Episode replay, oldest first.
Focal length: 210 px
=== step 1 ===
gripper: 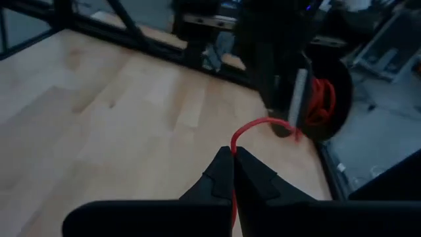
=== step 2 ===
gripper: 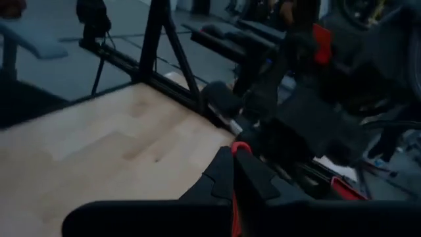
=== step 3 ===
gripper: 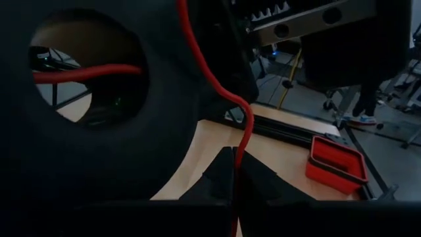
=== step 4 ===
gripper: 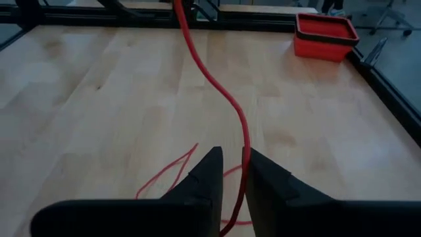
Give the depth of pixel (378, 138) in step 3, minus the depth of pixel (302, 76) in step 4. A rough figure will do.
190 centimeters
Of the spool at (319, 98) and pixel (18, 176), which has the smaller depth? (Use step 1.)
the spool at (319, 98)
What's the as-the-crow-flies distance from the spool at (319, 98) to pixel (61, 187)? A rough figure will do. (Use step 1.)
approx. 34 centimeters
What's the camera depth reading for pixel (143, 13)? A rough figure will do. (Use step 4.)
approx. 52 centimeters
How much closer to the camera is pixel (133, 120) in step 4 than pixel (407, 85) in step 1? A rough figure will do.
340 centimeters
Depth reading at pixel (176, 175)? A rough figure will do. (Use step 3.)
approx. 40 centimeters
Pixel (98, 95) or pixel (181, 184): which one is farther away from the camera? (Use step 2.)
pixel (98, 95)
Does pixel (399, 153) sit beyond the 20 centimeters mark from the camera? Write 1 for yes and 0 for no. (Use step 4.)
1
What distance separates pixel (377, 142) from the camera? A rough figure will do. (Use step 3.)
approx. 220 centimeters
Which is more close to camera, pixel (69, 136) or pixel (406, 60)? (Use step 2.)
pixel (406, 60)
